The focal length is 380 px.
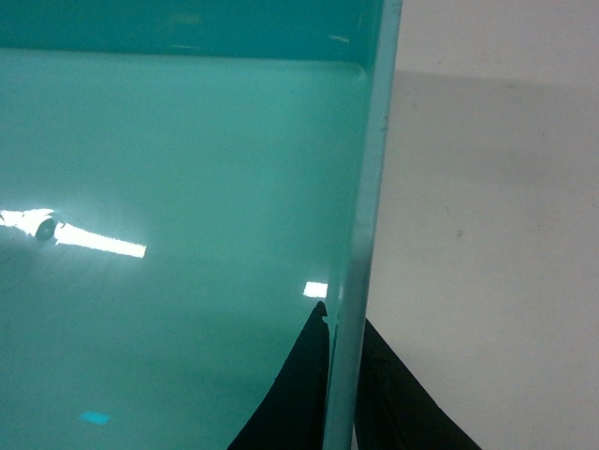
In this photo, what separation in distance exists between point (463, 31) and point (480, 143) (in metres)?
0.06

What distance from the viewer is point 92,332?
6.69 inches

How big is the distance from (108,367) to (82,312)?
2.8cm

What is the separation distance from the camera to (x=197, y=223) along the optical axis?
0.574 ft

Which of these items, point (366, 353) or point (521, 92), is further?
point (521, 92)

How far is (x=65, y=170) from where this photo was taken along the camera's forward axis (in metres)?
0.19

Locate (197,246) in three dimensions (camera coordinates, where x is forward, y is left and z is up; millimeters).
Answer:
(172, 50, -6)

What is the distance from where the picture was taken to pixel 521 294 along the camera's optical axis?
0.488 feet

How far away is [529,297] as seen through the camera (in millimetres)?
148

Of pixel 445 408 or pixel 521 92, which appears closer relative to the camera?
pixel 445 408

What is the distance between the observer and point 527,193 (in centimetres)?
16.1

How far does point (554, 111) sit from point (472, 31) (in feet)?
0.19

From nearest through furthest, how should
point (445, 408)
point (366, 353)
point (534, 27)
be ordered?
point (366, 353) → point (445, 408) → point (534, 27)

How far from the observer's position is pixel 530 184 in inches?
6.36

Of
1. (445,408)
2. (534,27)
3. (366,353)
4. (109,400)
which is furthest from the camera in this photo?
(534,27)

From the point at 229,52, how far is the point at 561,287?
188 millimetres

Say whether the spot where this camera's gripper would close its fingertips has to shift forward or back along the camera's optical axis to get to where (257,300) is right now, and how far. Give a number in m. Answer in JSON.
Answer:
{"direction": "forward", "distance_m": 0.061}

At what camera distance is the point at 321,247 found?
16.6cm

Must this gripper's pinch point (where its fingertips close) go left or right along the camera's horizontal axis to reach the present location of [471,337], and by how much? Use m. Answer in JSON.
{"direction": "right", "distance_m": 0.056}

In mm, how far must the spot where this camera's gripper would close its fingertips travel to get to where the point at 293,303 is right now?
61

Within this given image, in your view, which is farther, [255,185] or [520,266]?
[255,185]

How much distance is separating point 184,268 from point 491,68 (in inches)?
6.84

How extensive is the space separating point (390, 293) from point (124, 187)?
137mm

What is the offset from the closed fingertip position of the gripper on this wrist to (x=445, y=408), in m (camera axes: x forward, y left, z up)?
(0.039, -0.044, -0.043)

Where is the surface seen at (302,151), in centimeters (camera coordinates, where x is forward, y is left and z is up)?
(17.9, 0.1, 3.9)

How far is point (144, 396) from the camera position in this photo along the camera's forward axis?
0.520ft

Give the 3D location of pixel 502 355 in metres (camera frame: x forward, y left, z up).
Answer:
(0.143, -0.076, -0.047)
